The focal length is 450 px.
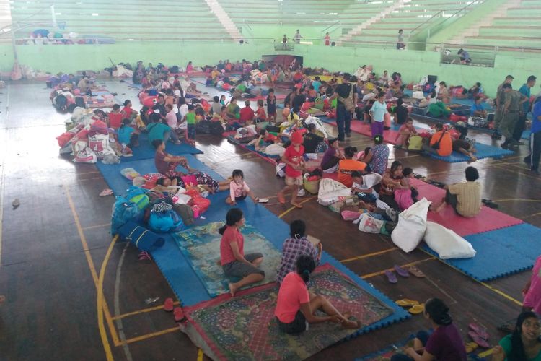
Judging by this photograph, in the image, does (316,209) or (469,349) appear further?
(316,209)

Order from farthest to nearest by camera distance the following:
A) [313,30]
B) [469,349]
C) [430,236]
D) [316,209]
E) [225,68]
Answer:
[313,30] → [225,68] → [316,209] → [430,236] → [469,349]

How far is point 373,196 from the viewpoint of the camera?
8320mm

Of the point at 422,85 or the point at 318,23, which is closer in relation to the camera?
the point at 422,85

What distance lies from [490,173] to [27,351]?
9.57 metres

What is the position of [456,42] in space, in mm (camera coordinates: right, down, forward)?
(9550, -7065, 23062)

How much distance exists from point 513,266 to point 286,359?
3.79 meters

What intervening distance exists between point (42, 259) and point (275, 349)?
152 inches

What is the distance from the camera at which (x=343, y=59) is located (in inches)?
1041

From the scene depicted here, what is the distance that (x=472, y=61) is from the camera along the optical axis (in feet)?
68.8

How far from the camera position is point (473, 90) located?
734 inches

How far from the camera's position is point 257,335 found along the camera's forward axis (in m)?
4.85

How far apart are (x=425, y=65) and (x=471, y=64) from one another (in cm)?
236

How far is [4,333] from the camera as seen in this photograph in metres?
4.95

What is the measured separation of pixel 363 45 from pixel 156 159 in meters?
21.4

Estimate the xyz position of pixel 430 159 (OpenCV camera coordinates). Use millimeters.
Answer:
(4032, -537, 11320)

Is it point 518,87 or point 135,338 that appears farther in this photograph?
point 518,87

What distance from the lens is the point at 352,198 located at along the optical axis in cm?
813

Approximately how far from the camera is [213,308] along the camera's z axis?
530 centimetres

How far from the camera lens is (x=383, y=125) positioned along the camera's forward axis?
495 inches

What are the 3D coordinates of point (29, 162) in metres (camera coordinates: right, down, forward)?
(-5.90, -0.45, 10.96)

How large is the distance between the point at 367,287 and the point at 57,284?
406cm

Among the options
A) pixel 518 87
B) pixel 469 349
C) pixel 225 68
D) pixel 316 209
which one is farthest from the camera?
pixel 225 68
